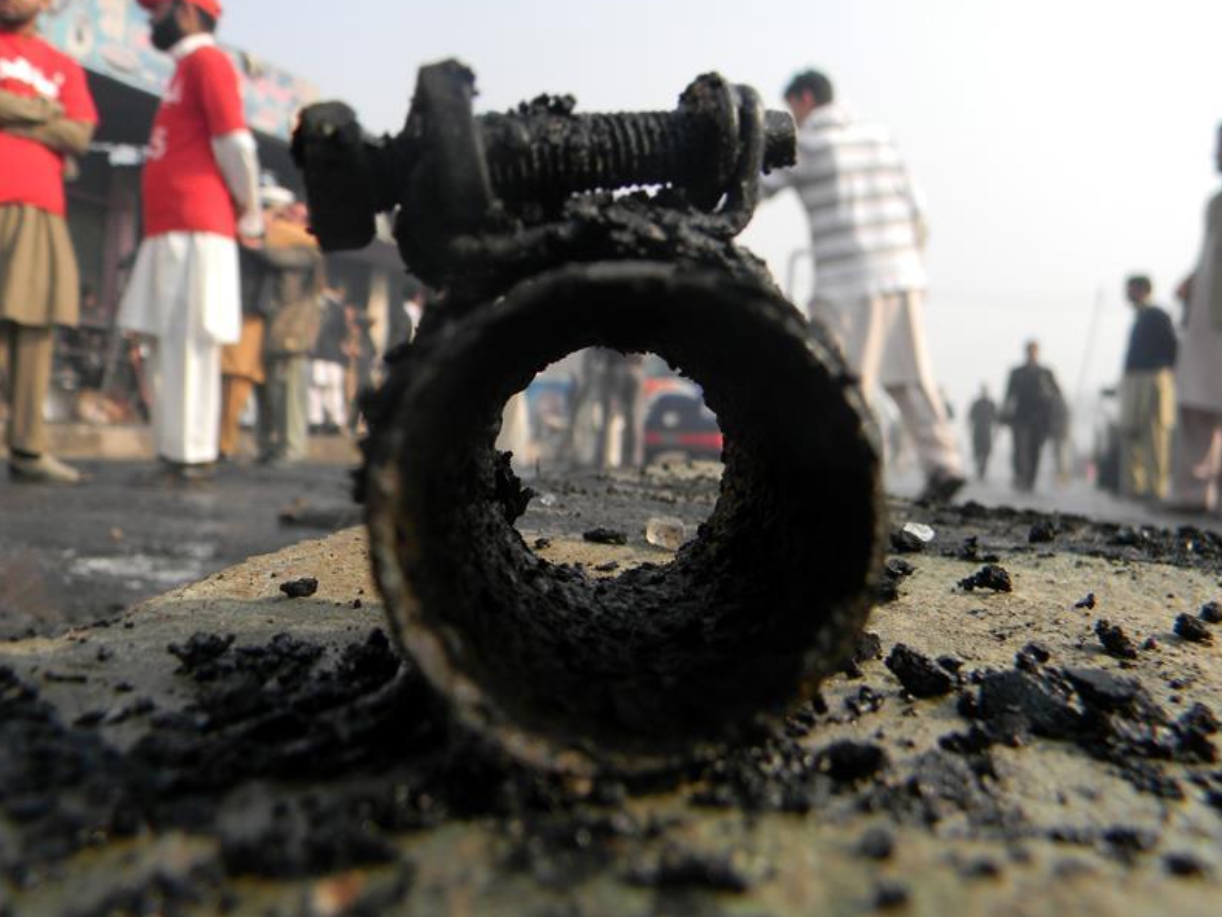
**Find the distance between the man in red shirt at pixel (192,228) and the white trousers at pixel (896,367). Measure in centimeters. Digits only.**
265

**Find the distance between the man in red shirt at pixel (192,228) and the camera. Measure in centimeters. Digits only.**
376

